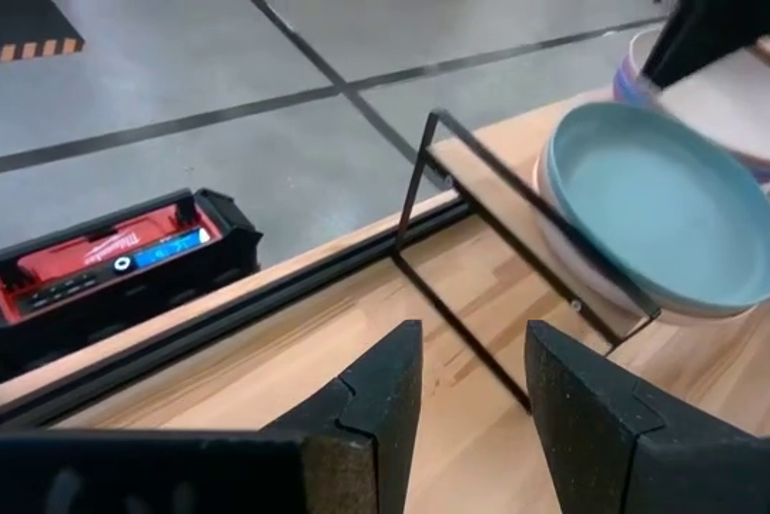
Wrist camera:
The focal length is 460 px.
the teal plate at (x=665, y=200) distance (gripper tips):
0.294 meters.
